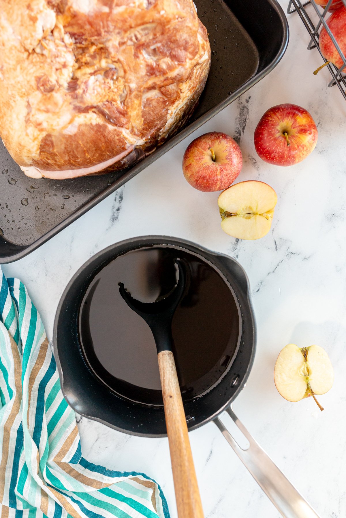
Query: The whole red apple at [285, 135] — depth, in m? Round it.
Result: 0.60 m.
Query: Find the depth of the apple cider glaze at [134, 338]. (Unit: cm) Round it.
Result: Its depth is about 59 cm.
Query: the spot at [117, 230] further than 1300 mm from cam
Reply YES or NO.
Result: NO.
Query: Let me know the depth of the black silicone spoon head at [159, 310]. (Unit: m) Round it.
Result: That's 0.60 m.
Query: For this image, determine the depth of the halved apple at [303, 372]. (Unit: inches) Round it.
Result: Close to 25 in.
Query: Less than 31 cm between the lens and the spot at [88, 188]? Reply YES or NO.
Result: NO.
